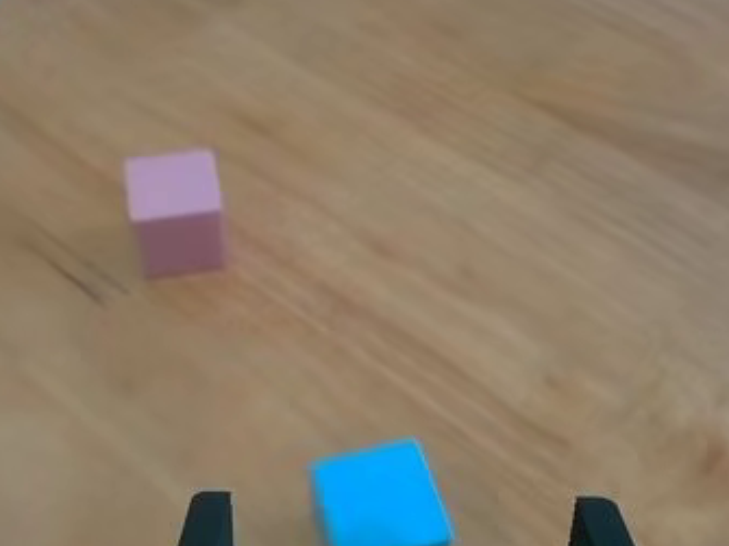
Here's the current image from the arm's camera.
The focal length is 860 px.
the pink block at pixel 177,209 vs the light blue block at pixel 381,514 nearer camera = light blue block
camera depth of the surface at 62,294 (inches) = 11.5
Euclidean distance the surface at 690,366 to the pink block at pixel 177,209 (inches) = 7.1
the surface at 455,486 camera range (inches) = 10.1
